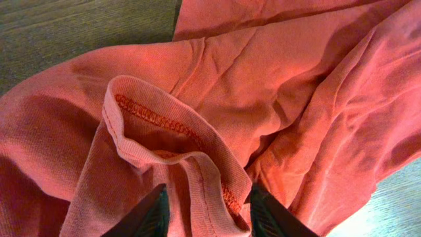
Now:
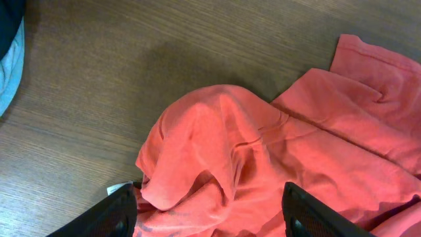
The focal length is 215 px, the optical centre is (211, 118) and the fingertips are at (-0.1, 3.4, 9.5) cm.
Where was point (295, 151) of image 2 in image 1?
[243, 81]
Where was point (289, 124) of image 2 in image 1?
[213, 49]
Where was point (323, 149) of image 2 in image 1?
[282, 52]
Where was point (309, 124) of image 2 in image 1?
[241, 29]
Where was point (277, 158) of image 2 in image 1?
[229, 107]
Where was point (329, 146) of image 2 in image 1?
[288, 41]
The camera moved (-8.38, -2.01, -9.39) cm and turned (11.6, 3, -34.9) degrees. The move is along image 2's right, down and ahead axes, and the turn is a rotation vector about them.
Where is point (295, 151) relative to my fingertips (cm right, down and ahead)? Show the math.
Match in image 1: (243, 81)
Lens distortion: small
With the camera's turn undone = (243, 81) rotated by (-11.6, -3, 34.9) degrees = (234, 144)
Parallax in x = 234 - 295 = -61 px
Pixels from centre = 234 - 211 = 23 px
Depth = (focal length × move right - pixels from centre × move ahead) / parallax = (215 × (-8.38) - 23 × (-9.39)) / (-61) = (-1801.7 - (-215.97)) / (-61) = -1585.73 / (-61) = 26.0 cm
Right of the camera = (x - centre x) × depth / focal length = (295 - 211) × 26.0 / 215 = 10.2 cm
Down from the camera = (y - centre y) × depth / focal length = (151 - 118) × 26.0 / 215 = 4.0 cm
Offset = (right, down, depth) - fingertips = (10.2, 4.0, 26.0) - (-0.1, 3.4, 9.5) = (10.3, 0.6, 16.5) cm
If I closed now, would that point be between the fingertips? no
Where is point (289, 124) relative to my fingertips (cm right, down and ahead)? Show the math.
Match in image 1: (213, 49)
Lens distortion: small
With the camera's turn undone = (213, 49) rotated by (-11.6, -3, 34.9) degrees = (227, 102)
Parallax in x = 227 - 289 = -62 px
Pixels from centre = 227 - 211 = 16 px
Depth = (focal length × move right - pixels from centre × move ahead) / parallax = (215 × (-8.38) - 16 × (-9.39)) / (-62) = (-1801.7 - (-150.24)) / (-62) = -1651.46 / (-62) = 26.6 cm
Right of the camera = (x - centre x) × depth / focal length = (289 - 211) × 26.6 / 215 = 9.7 cm
Down from the camera = (y - centre y) × depth / focal length = (124 - 118) × 26.6 / 215 = 0.7 cm
Offset = (right, down, depth) - fingertips = (9.7, 0.7, 26.6) - (-0.1, 3.4, 9.5) = (9.8, -2.7, 17.1) cm
If I closed now, would that point be between the fingertips? no
